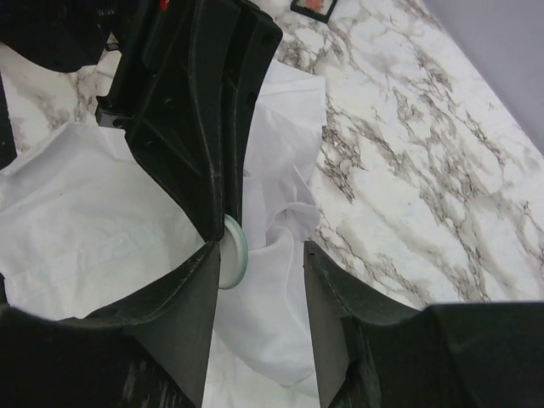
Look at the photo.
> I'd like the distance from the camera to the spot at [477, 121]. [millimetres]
Depth: 521 mm.
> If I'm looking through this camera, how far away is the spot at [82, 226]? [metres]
About 0.388 m.
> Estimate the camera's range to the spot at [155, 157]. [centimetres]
Approximately 19.8 cm.
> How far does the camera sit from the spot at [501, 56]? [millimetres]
Estimated at 529 mm.
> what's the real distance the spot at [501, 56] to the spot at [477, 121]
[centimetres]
~11.6 cm
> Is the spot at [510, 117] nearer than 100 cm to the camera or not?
Yes.
